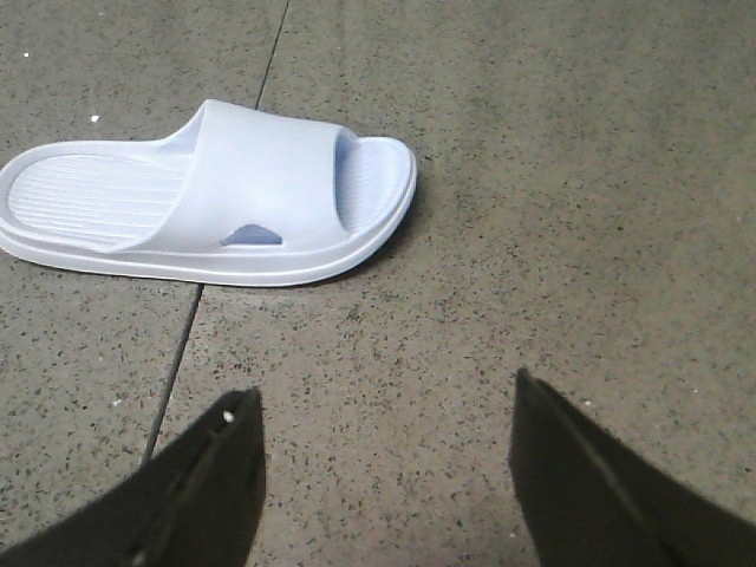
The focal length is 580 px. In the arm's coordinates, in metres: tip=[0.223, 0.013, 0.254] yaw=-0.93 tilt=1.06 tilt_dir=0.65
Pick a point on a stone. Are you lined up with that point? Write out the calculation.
Stone: at (178, 356)
Spot straight below the gripper: below the picture
Gap right in the picture ≈ -0.107 m
Gap up in the picture ≈ 0.106 m
Picture right, in the arm's axes = (cos(yaw), sin(yaw)) = (cos(-0.93), sin(-0.93)) = (0.598, -0.802)
Picture up, in the arm's axes = (-sin(yaw), cos(yaw)) = (0.802, 0.598)
Move = gap right × picture right + gap up × picture up = -0.107 × (0.598, -0.802) + 0.106 × (0.802, 0.598) = (0.021, 0.149) m
Target = tip + move = (0.223, 0.013) + (0.021, 0.149) = (0.244, 0.162) m
Distance to move = √(0.021² + 0.149²) = 0.150 m
Lined up (within 0.02 m)? 0.150 ≥ 0.02, so no
